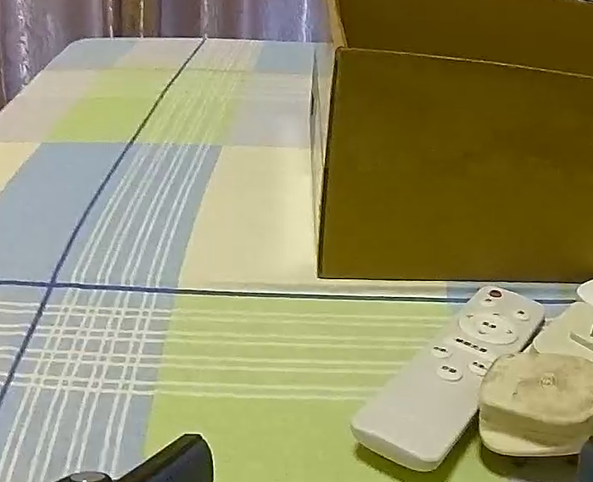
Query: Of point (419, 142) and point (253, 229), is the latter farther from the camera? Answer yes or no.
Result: yes
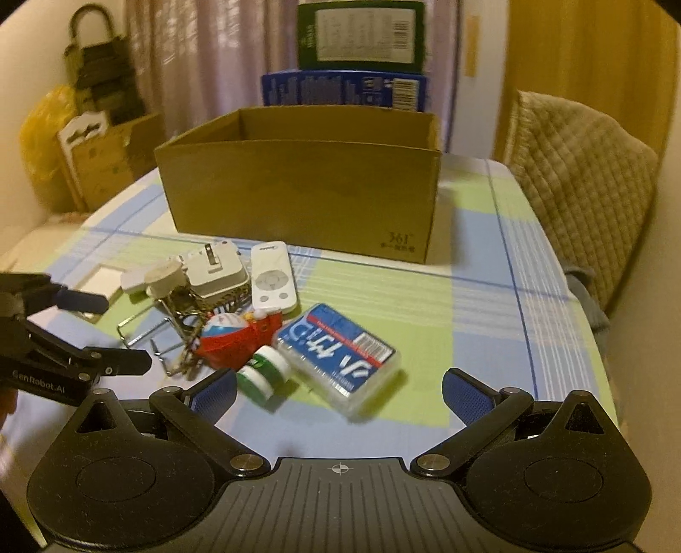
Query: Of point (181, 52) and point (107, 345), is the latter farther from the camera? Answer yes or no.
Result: no
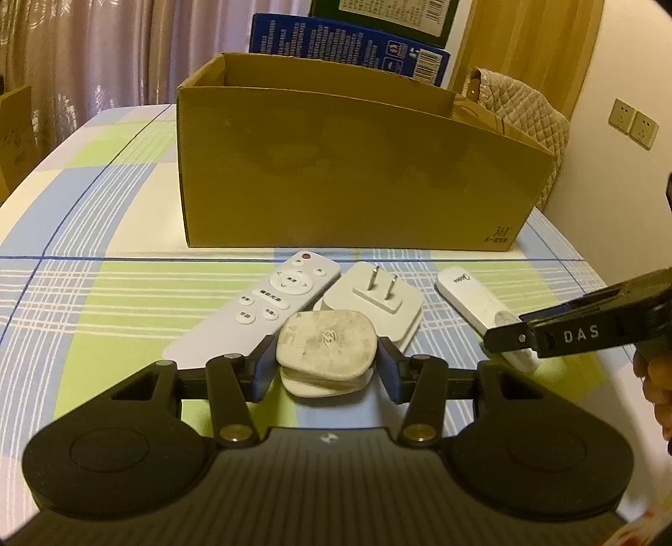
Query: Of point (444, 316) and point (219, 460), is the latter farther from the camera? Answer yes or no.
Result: no
